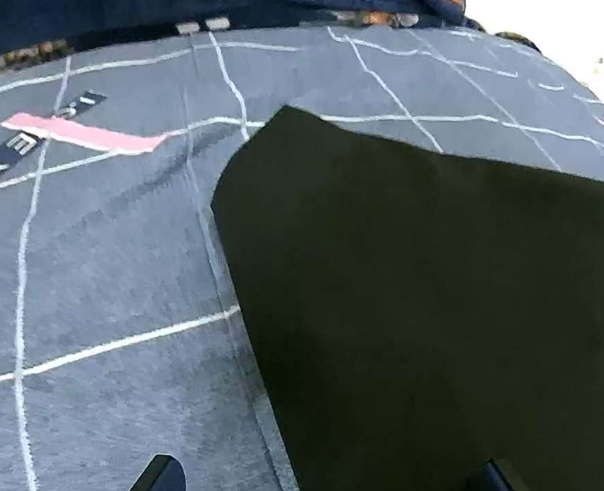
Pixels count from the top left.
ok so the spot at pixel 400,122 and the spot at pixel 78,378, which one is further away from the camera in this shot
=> The spot at pixel 400,122 is deeper.
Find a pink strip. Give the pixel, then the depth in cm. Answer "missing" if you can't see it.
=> 85,133, 23.3 centimetres
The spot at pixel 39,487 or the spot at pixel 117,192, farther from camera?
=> The spot at pixel 117,192 is further away.
